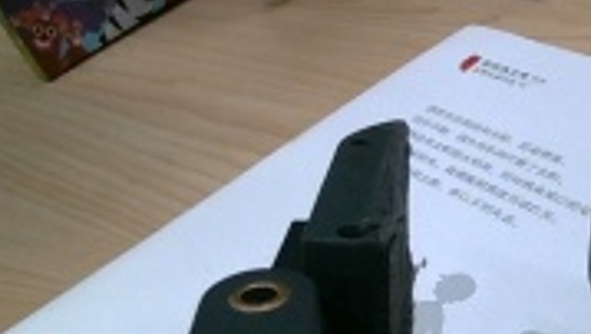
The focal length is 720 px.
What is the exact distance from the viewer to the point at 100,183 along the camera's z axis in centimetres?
29.3

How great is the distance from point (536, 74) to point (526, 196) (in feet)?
0.187

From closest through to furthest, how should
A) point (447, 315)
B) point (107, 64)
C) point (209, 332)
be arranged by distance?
1. point (209, 332)
2. point (447, 315)
3. point (107, 64)

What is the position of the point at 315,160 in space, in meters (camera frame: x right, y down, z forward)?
(0.007, -0.002, 0.209)

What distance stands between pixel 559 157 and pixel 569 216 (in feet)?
0.075

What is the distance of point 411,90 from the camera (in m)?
0.224

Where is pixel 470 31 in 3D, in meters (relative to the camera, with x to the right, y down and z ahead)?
(0.061, -0.047, 0.244)

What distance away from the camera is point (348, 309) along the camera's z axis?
7.6 centimetres

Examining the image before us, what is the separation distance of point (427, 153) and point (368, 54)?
0.449 feet

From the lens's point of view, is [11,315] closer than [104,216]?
Yes

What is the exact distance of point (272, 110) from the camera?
30.7cm

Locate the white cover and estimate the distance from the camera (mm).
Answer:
(523, 196), 174 mm

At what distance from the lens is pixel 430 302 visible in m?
0.156

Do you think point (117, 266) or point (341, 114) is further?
point (341, 114)

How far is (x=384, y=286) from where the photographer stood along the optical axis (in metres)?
0.074

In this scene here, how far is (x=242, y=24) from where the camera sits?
0.376 metres

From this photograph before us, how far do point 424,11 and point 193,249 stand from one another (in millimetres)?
203

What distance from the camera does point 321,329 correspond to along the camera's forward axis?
0.069 meters
